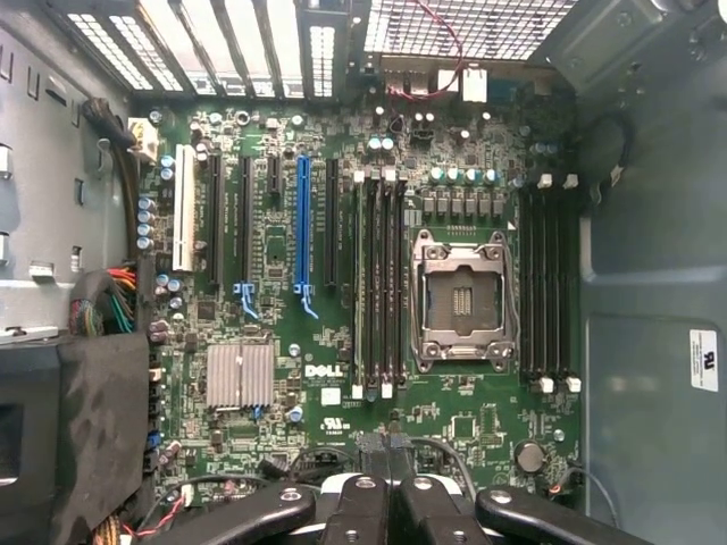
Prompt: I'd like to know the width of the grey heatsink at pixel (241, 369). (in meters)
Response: About 0.045 meters.

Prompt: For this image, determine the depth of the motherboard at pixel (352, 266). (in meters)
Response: 0.329 meters.

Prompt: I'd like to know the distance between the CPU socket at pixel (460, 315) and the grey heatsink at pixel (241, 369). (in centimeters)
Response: My estimate is 16.3 centimeters.

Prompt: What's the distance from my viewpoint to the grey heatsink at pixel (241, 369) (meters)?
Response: 0.312 meters.

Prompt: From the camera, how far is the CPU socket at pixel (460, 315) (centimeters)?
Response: 33.1 centimeters from the camera.

